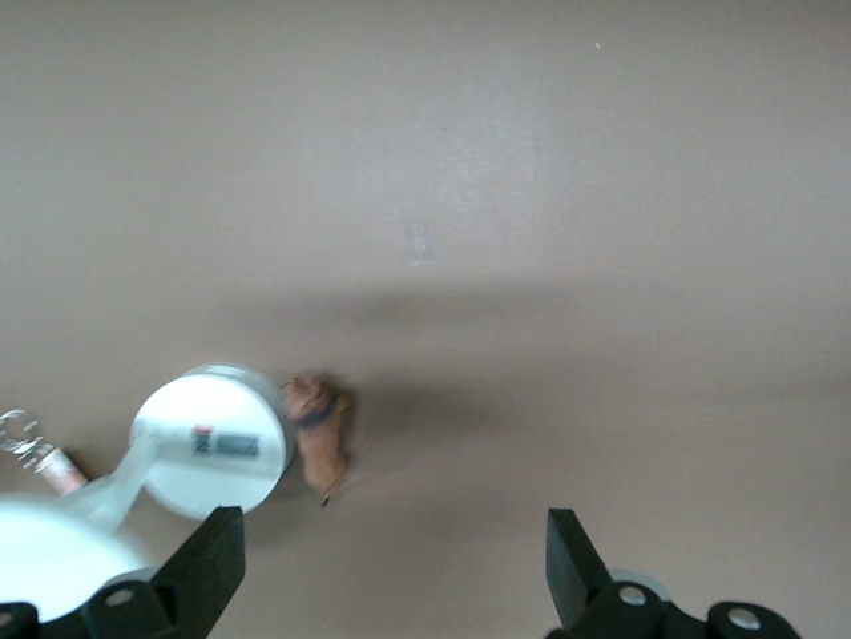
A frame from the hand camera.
**Question:** Give the straight-line distance between the orange-brown plush bear and the tool tip.
**Answer:** The fingertips are 20.6 cm from the orange-brown plush bear.

